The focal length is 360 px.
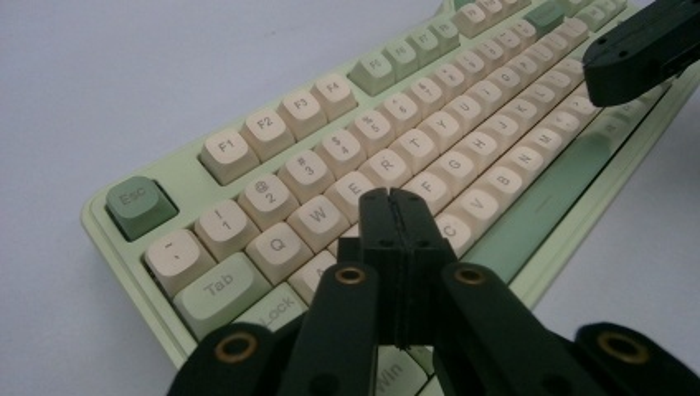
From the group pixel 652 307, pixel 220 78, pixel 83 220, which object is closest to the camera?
pixel 83 220

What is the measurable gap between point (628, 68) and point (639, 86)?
0.033 feet

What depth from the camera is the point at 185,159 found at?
145mm

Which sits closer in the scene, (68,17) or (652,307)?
(652,307)

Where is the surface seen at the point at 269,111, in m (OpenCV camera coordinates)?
(-0.034, -0.037, 0.151)

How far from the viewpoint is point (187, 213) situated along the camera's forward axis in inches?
5.21

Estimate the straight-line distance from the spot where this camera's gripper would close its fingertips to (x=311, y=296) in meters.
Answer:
0.03

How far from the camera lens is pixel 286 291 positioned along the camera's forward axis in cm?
11.7

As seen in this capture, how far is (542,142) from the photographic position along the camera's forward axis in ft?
0.55

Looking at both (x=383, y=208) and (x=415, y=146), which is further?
(x=415, y=146)

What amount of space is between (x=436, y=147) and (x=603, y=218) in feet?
0.32

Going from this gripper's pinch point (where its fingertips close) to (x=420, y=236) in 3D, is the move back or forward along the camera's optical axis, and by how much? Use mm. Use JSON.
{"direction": "back", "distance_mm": 38}

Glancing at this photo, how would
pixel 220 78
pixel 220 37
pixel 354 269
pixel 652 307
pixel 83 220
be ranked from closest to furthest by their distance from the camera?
pixel 354 269 < pixel 83 220 < pixel 652 307 < pixel 220 78 < pixel 220 37

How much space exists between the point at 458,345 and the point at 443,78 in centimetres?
14.9

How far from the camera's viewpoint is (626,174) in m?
0.17

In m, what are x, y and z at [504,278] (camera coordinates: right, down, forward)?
(0.056, 0.029, 0.130)

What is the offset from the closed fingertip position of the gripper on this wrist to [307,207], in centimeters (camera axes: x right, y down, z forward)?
(-2.5, -0.4, 2.1)

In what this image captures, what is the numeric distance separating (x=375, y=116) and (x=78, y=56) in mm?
200

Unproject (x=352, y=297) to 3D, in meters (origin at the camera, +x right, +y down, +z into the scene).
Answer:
(0.000, 0.017, 0.062)

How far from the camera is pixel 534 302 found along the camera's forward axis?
0.428 ft

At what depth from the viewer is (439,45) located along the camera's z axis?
0.20 meters

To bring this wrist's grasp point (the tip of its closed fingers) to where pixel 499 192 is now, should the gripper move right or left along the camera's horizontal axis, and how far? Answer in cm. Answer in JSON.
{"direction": "right", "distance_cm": 5.2}

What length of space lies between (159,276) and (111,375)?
4.6cm

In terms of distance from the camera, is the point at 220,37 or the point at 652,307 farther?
the point at 220,37

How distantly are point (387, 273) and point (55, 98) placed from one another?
229 mm

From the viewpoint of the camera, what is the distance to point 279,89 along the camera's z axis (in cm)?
21.8

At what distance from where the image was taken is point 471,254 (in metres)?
0.13
